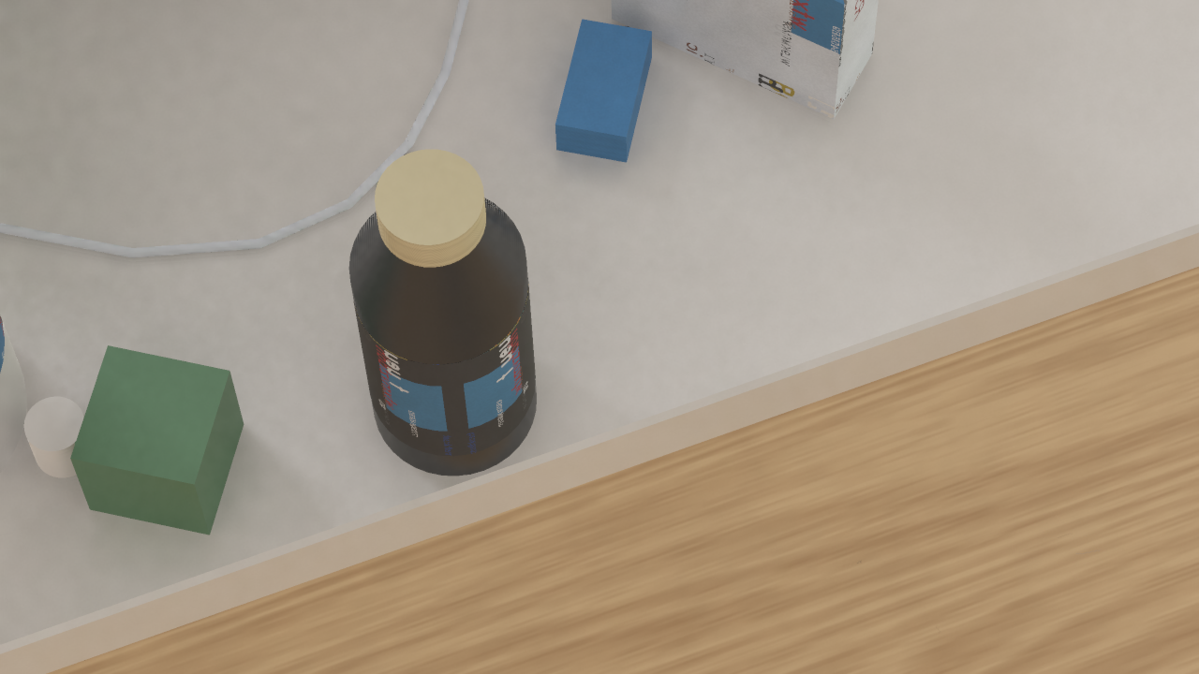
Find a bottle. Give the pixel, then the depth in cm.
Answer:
(444, 317), 93.8 cm

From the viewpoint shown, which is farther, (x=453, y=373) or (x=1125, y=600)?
(x=1125, y=600)

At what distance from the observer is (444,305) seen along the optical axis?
93.5 centimetres

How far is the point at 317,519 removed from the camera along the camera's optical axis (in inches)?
40.14

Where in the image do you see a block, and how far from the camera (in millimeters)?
(603, 91), 1066 millimeters

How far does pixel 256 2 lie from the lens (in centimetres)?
110.2

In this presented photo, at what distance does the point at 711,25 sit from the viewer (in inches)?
42.01

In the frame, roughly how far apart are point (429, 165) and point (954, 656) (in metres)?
0.919

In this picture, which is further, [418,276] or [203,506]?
[203,506]

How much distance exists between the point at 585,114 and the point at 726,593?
773mm

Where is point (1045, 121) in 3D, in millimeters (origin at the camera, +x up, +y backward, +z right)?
(69, -1077, 143)

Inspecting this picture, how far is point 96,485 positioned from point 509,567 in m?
0.819

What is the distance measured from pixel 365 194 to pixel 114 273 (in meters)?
0.083

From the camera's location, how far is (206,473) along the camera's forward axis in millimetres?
996

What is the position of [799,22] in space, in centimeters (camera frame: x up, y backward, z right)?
(9.7, -103.8, 6.2)

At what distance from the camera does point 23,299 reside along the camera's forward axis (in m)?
1.054

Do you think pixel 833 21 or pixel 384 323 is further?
pixel 833 21

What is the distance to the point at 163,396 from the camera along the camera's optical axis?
99.7 cm

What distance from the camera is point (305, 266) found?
1.058 meters
